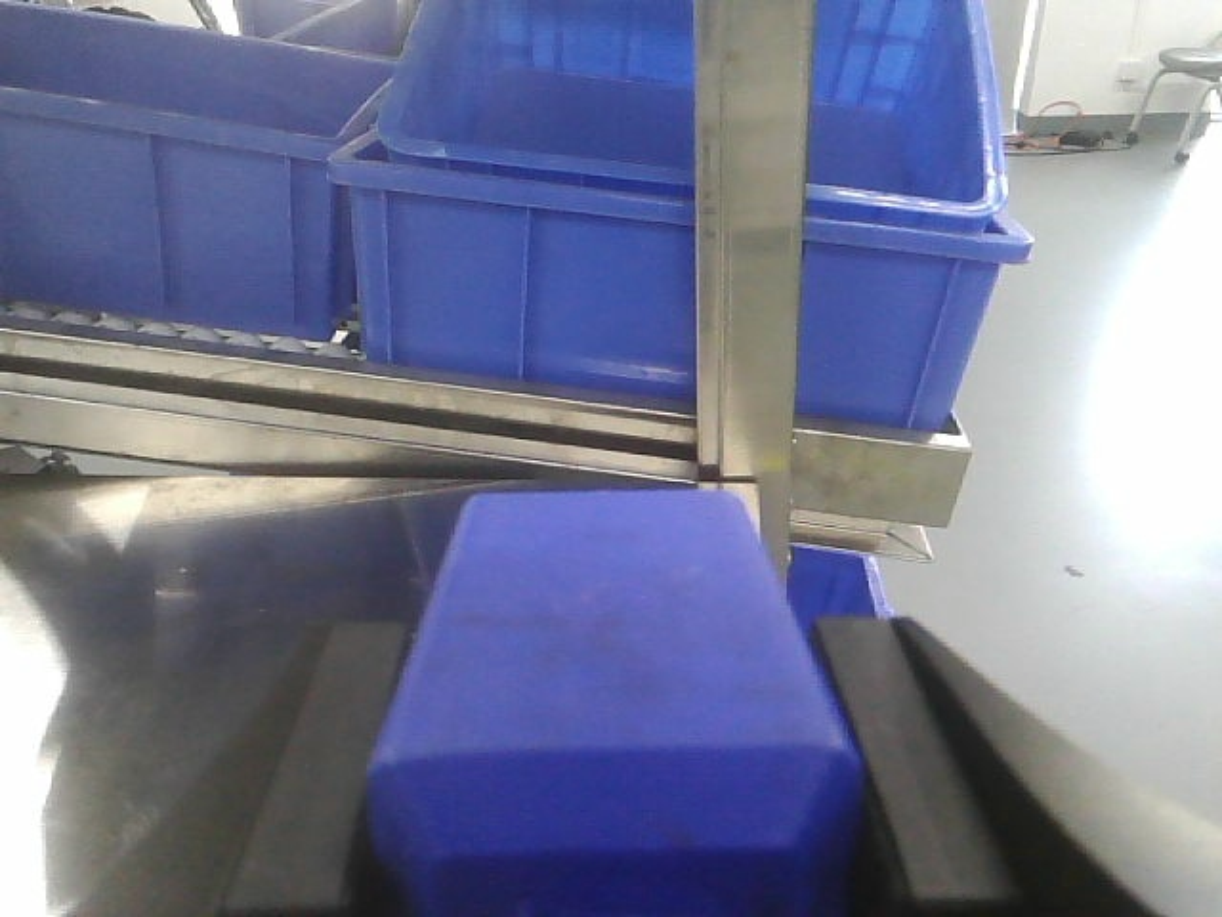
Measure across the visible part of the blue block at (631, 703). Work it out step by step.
True size ~ 4.0 cm
Endpoints: (392, 703), (835, 703)
Size in pixels = 835 - 392 = 443 px
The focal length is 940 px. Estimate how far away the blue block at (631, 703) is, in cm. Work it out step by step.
Distance = focal length * true size / size in pixels = 940 * 4.0 / 443 = 8.5 cm
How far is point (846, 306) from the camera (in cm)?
65.7
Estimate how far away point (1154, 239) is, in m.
3.252
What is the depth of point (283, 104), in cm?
92.2
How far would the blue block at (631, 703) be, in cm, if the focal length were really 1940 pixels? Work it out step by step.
Distance = focal length * true size / size in pixels = 1940 * 4.0 / 443 = 17.5 cm
